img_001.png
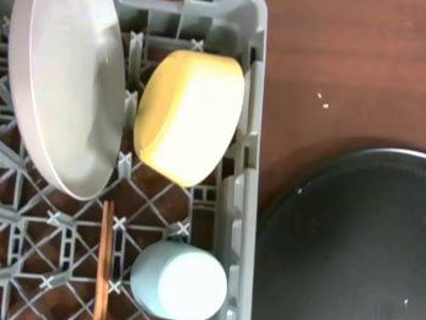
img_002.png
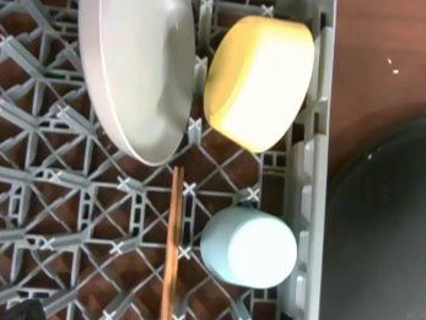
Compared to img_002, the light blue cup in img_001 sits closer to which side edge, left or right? Left
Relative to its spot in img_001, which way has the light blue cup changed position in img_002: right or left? Right
